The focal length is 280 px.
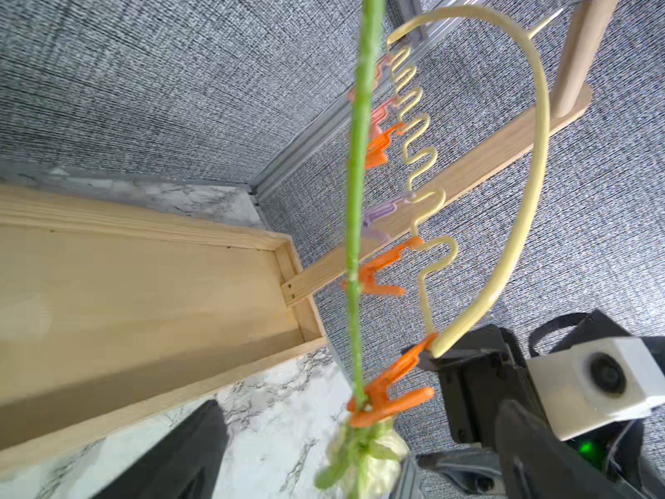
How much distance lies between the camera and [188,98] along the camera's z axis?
0.416 meters

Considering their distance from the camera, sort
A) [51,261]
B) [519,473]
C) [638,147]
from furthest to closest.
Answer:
[638,147], [51,261], [519,473]

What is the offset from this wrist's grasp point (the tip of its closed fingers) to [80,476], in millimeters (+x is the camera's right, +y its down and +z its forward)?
(-235, 141, 174)

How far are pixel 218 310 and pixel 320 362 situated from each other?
23.8cm

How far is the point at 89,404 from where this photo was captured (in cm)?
29.3

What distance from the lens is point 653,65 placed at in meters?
0.393

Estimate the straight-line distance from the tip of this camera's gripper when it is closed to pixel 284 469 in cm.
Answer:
41.6

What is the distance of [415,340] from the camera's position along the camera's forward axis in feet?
1.976

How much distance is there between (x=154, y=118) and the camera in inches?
16.41

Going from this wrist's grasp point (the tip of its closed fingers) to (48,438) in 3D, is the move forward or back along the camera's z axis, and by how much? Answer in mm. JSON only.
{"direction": "forward", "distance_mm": 139}

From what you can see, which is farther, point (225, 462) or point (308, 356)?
point (308, 356)

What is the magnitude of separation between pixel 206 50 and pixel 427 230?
0.451 metres

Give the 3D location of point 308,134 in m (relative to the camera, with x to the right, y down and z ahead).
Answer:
(-0.049, -0.234, 0.618)

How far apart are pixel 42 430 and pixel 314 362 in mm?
380

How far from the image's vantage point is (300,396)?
0.499 meters

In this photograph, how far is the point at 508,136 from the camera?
37.5 centimetres

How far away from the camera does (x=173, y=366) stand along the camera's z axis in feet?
1.198

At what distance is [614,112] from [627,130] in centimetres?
3.4

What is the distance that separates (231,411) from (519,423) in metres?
0.411

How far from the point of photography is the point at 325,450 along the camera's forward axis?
0.485 meters

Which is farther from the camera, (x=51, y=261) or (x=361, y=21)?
(x=361, y=21)

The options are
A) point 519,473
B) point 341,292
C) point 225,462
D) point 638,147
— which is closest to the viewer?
point 519,473

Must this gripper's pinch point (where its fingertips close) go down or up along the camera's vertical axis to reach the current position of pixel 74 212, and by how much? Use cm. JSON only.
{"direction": "up", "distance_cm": 9.0}

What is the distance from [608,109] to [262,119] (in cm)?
58.5

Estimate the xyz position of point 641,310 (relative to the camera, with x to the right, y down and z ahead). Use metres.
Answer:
(0.528, 0.096, 0.429)

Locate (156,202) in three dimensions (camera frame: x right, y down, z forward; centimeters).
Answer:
(-27.2, -6.8, 46.1)
